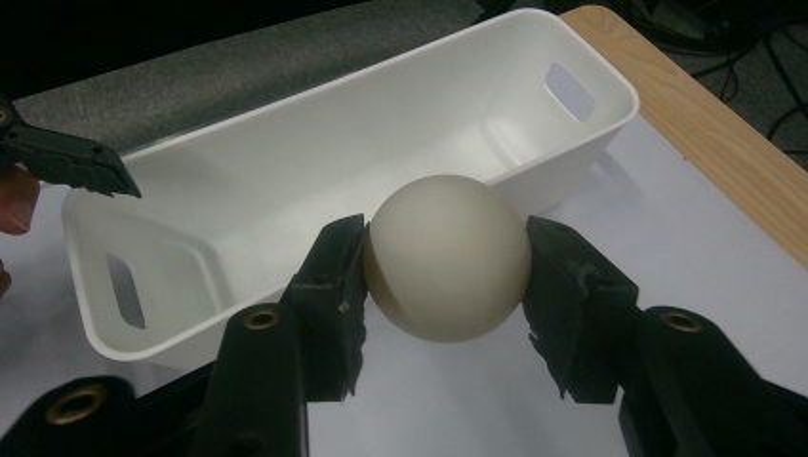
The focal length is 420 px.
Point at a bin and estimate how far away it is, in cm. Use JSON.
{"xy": [286, 179], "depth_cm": 26.0}
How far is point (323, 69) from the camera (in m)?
1.22
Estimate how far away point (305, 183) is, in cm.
27.2
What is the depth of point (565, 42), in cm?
24.0
